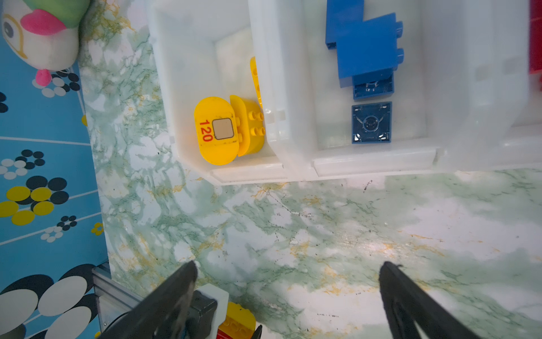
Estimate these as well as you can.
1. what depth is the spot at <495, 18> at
Approximately 9.0 cm.
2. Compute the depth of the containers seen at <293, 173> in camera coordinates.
Approximately 18.3 cm.
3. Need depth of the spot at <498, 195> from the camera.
Approximately 15.8 cm.
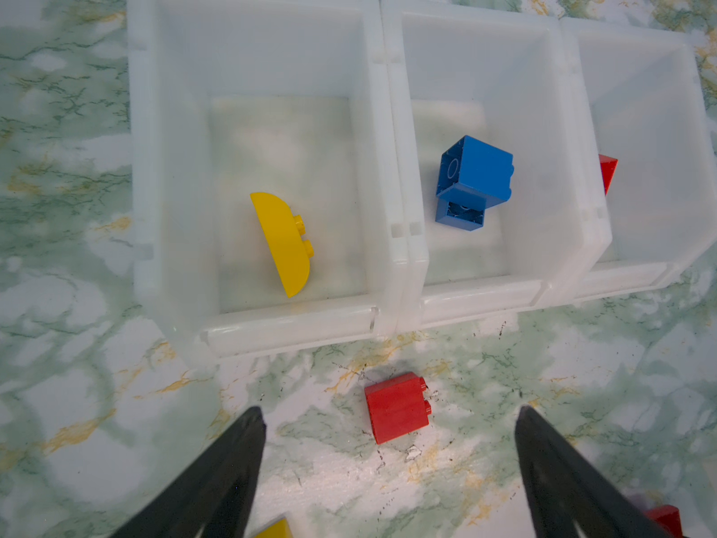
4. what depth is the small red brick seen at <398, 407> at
Approximately 21.2 cm.
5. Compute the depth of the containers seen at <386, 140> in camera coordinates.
Approximately 15.5 cm.
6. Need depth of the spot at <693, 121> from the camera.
Approximately 18.9 cm.
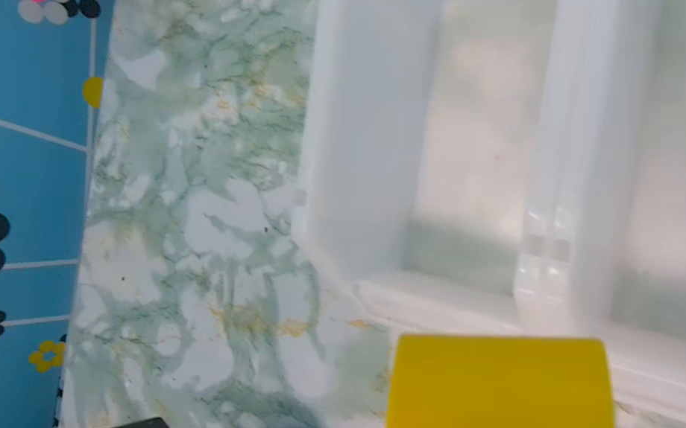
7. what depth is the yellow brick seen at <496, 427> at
Approximately 6.6 cm.
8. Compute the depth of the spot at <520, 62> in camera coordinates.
Approximately 24.3 cm.
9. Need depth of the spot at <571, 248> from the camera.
Approximately 14.9 cm.
